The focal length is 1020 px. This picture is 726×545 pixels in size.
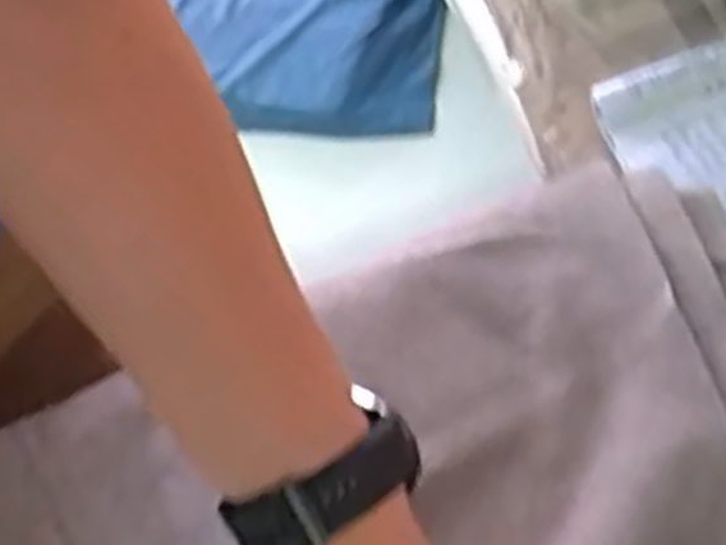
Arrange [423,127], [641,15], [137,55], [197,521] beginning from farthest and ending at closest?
1. [423,127]
2. [641,15]
3. [197,521]
4. [137,55]

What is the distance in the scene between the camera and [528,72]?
0.53 metres

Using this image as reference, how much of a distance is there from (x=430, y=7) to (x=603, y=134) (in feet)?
1.54

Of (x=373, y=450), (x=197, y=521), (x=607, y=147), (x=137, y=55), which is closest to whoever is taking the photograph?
(x=137, y=55)

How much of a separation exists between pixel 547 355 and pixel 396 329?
6.8 centimetres

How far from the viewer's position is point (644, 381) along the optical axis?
423mm

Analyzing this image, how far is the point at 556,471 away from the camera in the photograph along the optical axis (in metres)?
0.42

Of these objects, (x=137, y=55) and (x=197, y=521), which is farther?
(x=197, y=521)

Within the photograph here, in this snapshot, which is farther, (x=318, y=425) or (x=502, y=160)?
(x=502, y=160)

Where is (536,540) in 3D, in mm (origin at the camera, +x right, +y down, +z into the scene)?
(69, 105, 410)

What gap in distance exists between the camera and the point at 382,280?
473mm

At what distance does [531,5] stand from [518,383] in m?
0.22

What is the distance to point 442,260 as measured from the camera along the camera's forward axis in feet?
1.55

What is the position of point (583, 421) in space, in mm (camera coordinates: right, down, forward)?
(92, 62, 426)

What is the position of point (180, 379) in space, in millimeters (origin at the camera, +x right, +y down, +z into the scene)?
(-57, 33, 341)

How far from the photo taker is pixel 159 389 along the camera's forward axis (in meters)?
0.35

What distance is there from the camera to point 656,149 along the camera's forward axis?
47.9 centimetres

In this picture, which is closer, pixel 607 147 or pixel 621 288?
pixel 621 288

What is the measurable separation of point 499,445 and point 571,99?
0.18 metres

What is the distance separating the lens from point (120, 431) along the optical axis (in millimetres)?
463

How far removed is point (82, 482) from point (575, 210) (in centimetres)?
24.2

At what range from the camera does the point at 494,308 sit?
46.0cm

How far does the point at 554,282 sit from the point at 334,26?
21.50 inches
